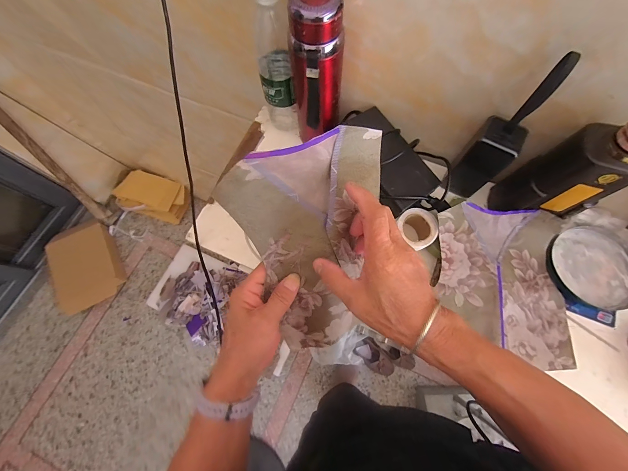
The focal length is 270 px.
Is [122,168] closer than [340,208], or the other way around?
[340,208]

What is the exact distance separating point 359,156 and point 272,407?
115.6cm

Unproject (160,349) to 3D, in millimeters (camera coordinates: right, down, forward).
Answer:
(-680, 507, 1188)

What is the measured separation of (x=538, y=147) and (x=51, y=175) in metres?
1.464

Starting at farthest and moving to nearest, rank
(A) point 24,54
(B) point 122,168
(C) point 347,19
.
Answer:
(B) point 122,168 > (A) point 24,54 > (C) point 347,19

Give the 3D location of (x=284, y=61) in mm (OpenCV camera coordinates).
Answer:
(-42, -251, 387)

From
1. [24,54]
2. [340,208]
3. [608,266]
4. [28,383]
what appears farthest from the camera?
[28,383]

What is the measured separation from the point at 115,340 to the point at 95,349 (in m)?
0.076

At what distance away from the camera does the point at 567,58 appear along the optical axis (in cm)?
26.8

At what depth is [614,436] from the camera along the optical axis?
0.208 metres

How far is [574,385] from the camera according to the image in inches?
14.55

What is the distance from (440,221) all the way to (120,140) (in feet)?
4.563

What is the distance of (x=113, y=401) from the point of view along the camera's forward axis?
1.103 metres

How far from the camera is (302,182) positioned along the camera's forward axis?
0.909ft

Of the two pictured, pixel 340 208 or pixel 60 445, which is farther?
pixel 60 445

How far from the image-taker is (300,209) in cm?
28.8

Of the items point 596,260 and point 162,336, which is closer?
point 596,260

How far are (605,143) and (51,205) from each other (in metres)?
1.785

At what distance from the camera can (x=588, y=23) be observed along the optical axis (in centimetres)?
26.0

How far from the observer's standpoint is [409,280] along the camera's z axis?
24.3 centimetres

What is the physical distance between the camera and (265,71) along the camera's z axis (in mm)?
402

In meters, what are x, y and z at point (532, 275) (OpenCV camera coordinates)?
(0.329, 0.061, 0.405)

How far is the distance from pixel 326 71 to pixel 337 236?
9.30 inches
